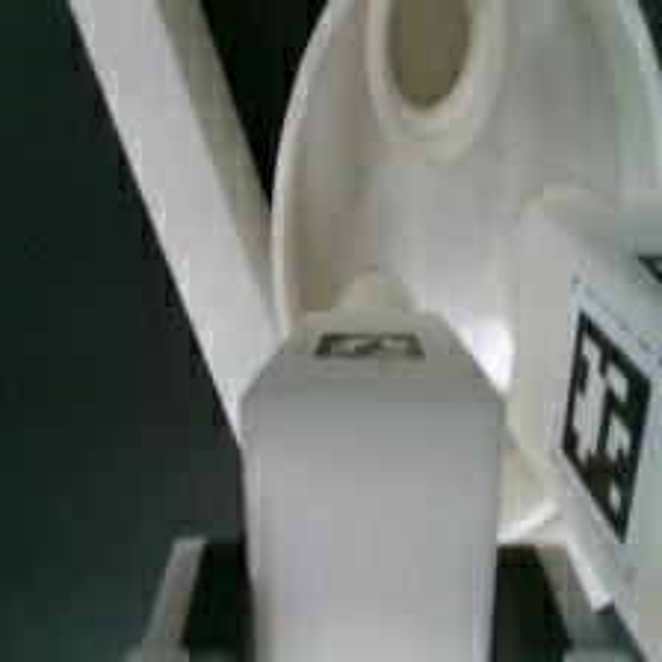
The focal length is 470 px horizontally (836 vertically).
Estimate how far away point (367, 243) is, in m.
0.144
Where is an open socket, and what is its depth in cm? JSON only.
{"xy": [430, 60], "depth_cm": 13.4}
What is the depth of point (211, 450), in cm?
17.9
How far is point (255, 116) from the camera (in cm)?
15.0
